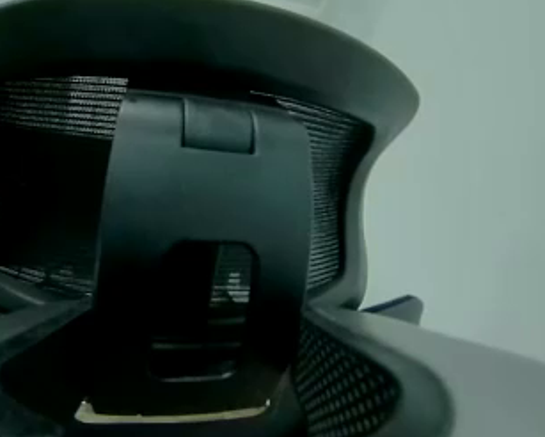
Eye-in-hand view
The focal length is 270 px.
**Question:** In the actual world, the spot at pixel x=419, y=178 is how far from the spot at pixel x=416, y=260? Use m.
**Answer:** 0.220

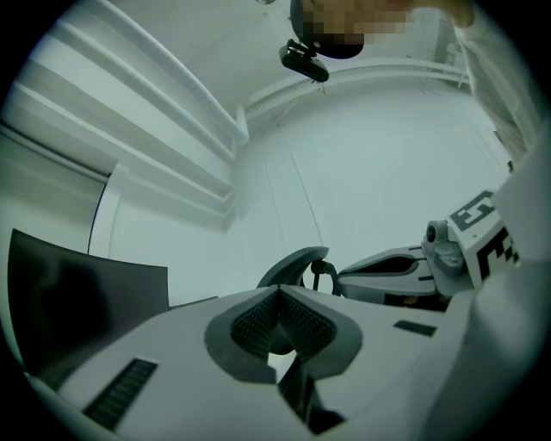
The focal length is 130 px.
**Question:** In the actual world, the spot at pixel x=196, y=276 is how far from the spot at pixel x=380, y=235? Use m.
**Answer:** 1.382

